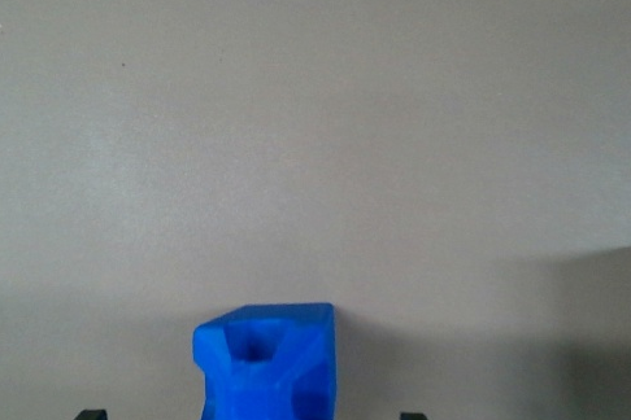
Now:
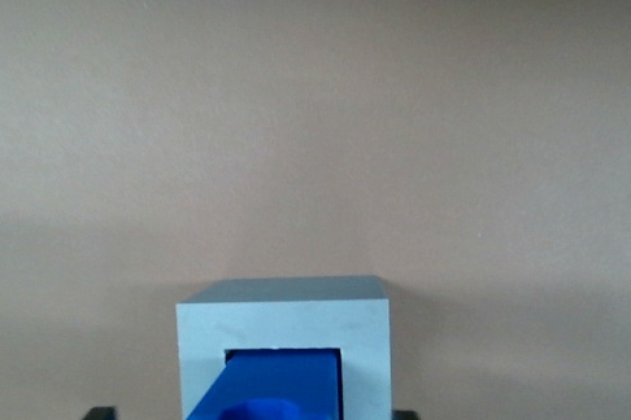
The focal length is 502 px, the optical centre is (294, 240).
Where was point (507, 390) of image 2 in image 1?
out of view
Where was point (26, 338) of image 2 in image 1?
[387, 327]
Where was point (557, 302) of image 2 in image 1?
out of view
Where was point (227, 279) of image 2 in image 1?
out of view
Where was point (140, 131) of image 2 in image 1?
[529, 64]
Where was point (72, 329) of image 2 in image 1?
[448, 311]
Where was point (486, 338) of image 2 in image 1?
out of view
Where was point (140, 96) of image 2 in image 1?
[527, 23]
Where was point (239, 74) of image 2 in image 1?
out of view
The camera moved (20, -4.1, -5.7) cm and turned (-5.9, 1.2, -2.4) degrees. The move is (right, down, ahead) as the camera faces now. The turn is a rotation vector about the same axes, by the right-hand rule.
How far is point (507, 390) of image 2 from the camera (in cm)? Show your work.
Match in image 1: out of view, so can't triangulate
Depth by eye: about 27.9 cm
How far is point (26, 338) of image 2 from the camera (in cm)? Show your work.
Match in image 1: (387, 327)
Lens distortion: small
Without the rotation = (387, 327) rotated by (5.9, -1.2, 2.4) degrees = (372, 278)
Parallax in x = 372 - 26 = 346 px
Pixels from centre = 372 - 294 = 78 px
Depth = (focal length * move right - pixels from centre * move ahead) / parallax = (502 * 20 - 78 * (-5.7)) / 346 = (10040 - (-444.6)) / 346 = 10484.6 / 346 = 30.3 cm
